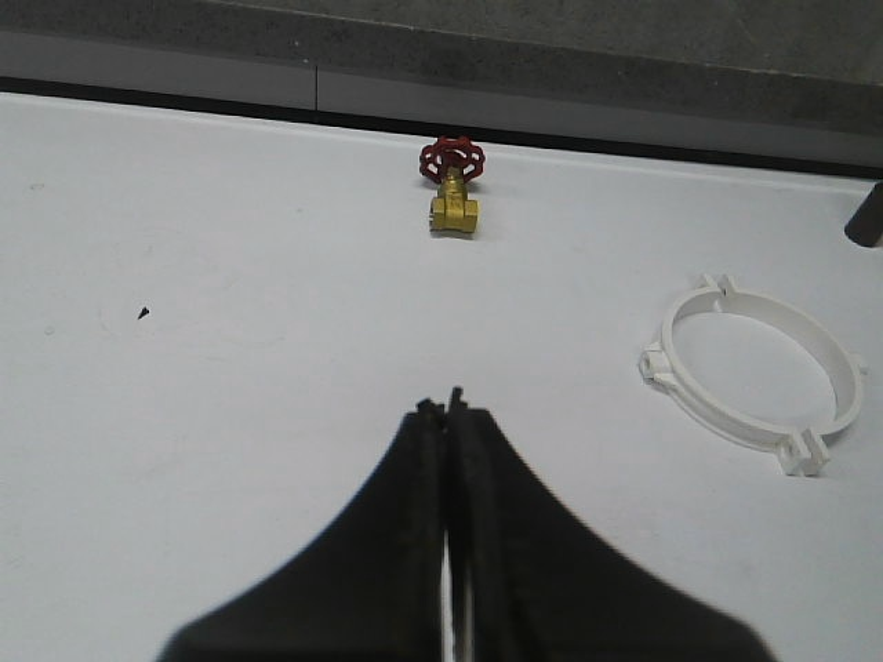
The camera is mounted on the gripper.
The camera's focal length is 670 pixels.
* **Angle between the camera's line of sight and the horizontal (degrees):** 48°
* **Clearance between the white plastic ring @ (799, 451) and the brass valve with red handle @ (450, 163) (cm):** 15 cm
